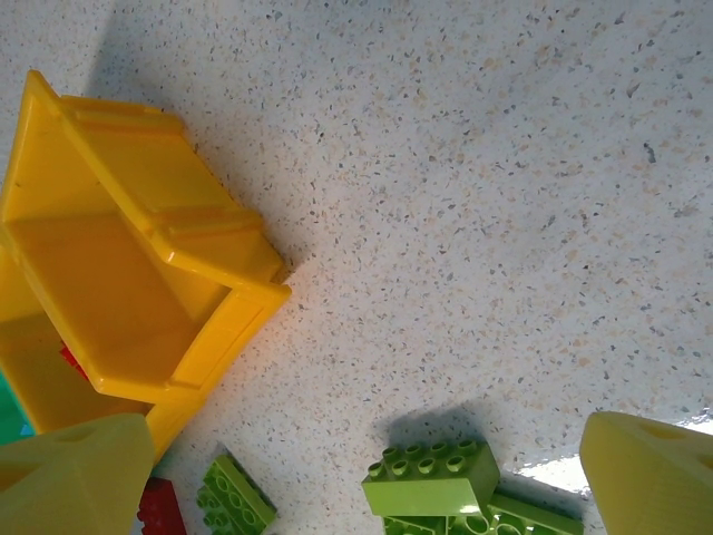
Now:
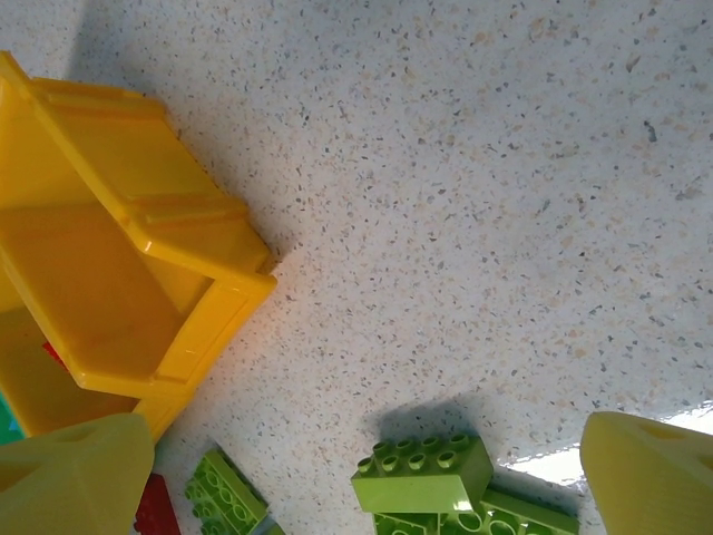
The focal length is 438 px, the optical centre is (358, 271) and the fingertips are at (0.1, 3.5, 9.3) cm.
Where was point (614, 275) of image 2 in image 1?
[616, 288]
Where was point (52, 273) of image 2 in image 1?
[72, 281]
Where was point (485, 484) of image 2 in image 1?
[492, 488]
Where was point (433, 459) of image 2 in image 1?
[443, 464]
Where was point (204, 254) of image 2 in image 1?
[222, 264]
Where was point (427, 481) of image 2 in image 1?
[436, 484]
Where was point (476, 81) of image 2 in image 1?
[485, 103]
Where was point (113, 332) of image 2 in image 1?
[129, 339]
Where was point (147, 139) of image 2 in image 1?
[167, 154]
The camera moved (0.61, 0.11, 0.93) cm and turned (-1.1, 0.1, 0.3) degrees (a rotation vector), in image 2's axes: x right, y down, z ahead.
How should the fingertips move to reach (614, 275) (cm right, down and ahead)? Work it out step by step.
In image 1: (616, 288)
Lens distortion: small
With the camera's turn undone = (616, 288) rotated by (1.1, -0.1, -0.3) degrees = (615, 278)
Disparity in y = 278 - 275 = 3 px, too small to triangulate
Depth by eye ~ 16.9 cm
Right of the camera = (x - centre x) * depth / focal length = (614 - 358) * 16.9 / 438 = 9.9 cm
Down from the camera = (y - centre y) * depth / focal length = (275 - 271) * 16.9 / 438 = 0.2 cm
From the fingertips = (right, down, depth) - fingertips = (9.9, 0.2, 16.9) - (0.1, 3.5, 9.3) = (9.8, -3.3, 7.6) cm
Is that point where the fingertips would close? no
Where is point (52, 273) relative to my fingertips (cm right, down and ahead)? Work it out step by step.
In image 1: (72, 281)
Lens distortion: small
With the camera's turn undone = (72, 281) rotated by (1.1, -0.1, -0.3) degrees = (71, 274)
Disparity in x = 71 - 52 = 19 px
Pixels from centre = 71 - 358 = -287 px
Depth = (focal length * move right - pixels from centre * move ahead) / disparity = (438 * 0.61 - (-287) * 0.93) / 19 = (267.18 - (-266.91)) / 19 = 534.09 / 19 = 28.1 cm
Right of the camera ~ -19.9 cm
Down from the camera ~ 0.1 cm
From the fingertips = (right, down, depth) - fingertips = (-19.9, 0.1, 28.1) - (0.1, 3.5, 9.3) = (-20.0, -3.4, 18.8) cm
Is that point where the fingertips would close? no
